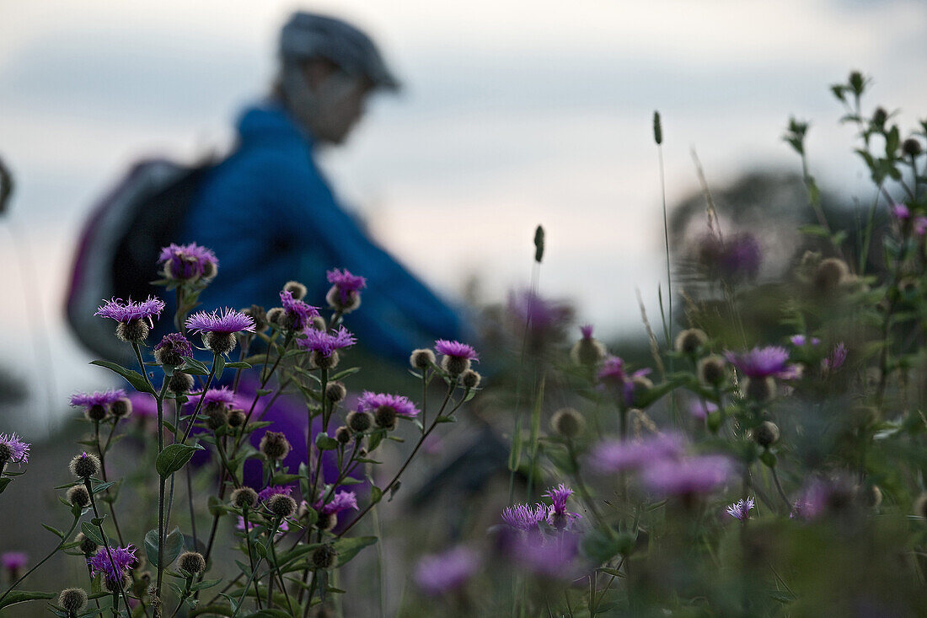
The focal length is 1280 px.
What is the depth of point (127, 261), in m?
2.426
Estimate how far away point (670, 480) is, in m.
1.030
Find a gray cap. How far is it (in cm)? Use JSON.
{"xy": [334, 46], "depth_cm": 303.6}
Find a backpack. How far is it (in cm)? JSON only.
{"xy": [127, 246], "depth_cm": 244.3}
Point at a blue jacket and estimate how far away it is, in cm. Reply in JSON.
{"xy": [304, 239], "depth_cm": 261.5}
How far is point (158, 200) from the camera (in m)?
2.529
